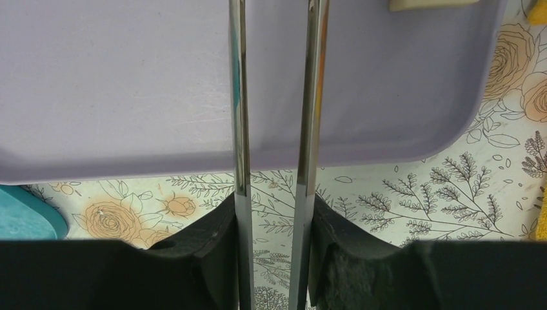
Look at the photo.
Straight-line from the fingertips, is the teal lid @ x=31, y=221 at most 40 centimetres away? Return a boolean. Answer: true
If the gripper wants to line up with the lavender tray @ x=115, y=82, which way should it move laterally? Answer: left
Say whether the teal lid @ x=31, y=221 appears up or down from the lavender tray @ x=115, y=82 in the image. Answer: down
